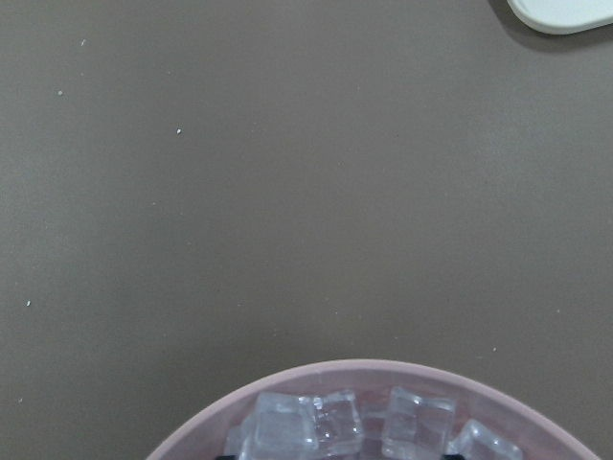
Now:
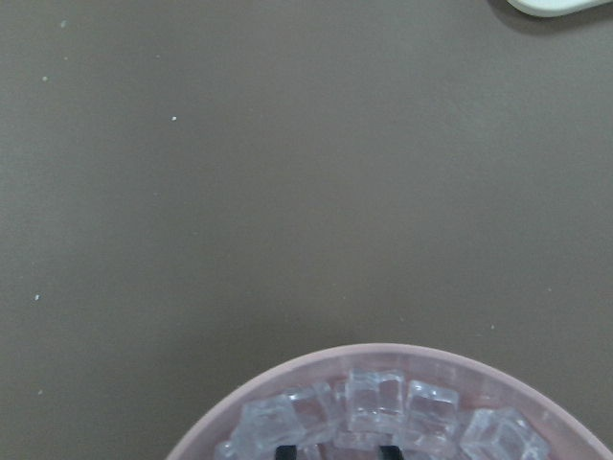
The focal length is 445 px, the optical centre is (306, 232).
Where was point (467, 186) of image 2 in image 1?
[472, 201]
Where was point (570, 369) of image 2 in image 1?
[582, 400]
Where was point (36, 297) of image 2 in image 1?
[27, 303]
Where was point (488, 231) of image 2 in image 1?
[492, 248]
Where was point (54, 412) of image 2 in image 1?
[33, 421]
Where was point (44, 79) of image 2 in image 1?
[59, 93]
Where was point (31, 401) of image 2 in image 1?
[12, 408]
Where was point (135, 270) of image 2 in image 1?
[127, 279]
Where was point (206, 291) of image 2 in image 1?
[196, 302]
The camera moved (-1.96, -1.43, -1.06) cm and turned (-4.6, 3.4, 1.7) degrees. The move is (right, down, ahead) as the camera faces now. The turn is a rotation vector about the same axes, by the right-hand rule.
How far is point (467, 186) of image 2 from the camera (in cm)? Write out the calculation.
Same point in image 1: (472, 201)
Lens distortion: small
Without the rotation = (472, 201) rotated by (4.6, -3.4, -1.7) degrees = (442, 161)
Shift in x = 442 − 467 = -25 px
Pixels from centre = 442 − 306 = 136 px
Depth = (focal length × move right − pixels from centre × move ahead) ÷ shift = (445 × (-1.96) − 136 × (-1.06)) ÷ (-25) = (-872.2 − (-144.16)) ÷ (-25) = -728.04 ÷ (-25) = 29.1 cm
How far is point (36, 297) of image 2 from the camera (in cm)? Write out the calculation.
Same point in image 1: (27, 303)
Lens distortion: small
Without the rotation = (27, 303) rotated by (4.6, -3.4, -1.7) degrees = (-6, 278)
Shift in x = -6 − 36 = -42 px
Pixels from centre = -6 − 306 = -312 px
Depth = (focal length × move right − pixels from centre × move ahead) ÷ shift = (445 × (-1.96) − (-312) × (-1.06)) ÷ (-42) = (-872.2 − 330.72) ÷ (-42) = -1202.92 ÷ (-42) = 28.6 cm
